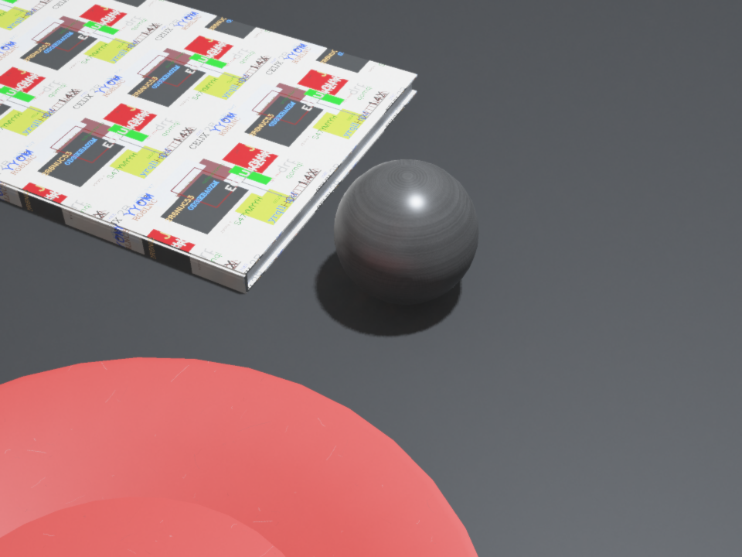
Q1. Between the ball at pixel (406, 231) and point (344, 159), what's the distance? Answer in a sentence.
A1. The distance is about 100 mm.

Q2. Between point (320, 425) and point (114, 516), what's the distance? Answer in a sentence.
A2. The distance is about 75 mm.

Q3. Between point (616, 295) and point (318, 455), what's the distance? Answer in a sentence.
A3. The distance is about 148 mm.

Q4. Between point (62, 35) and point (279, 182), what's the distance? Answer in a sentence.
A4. The distance is about 166 mm.

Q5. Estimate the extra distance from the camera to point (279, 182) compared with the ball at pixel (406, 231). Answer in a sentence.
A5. It's 78 mm deeper.

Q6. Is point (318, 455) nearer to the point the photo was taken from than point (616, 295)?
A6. Yes.

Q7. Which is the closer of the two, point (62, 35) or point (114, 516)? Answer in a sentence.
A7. The nearer one is point (114, 516).

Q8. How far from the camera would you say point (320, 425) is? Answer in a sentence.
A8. That's 387 mm.

